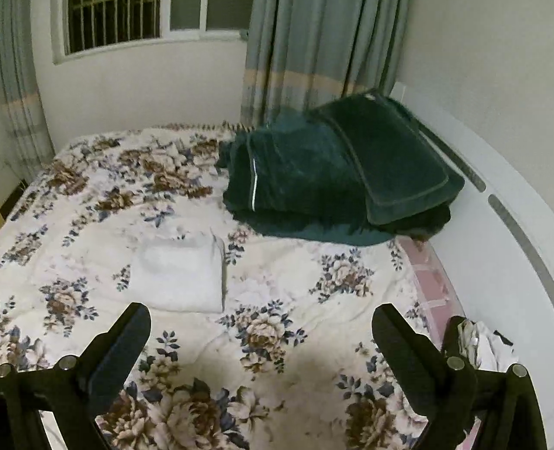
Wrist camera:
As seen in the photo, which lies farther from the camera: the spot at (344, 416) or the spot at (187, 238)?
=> The spot at (187, 238)
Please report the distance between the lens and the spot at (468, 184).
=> 71.1 cm
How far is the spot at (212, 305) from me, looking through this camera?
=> 67.2 cm
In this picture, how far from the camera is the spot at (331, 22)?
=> 109.4 cm
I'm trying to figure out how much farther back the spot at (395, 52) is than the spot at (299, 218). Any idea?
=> 28.2 cm
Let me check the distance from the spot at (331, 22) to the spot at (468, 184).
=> 105.9 cm
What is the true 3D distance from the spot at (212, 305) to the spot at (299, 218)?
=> 37.9 cm
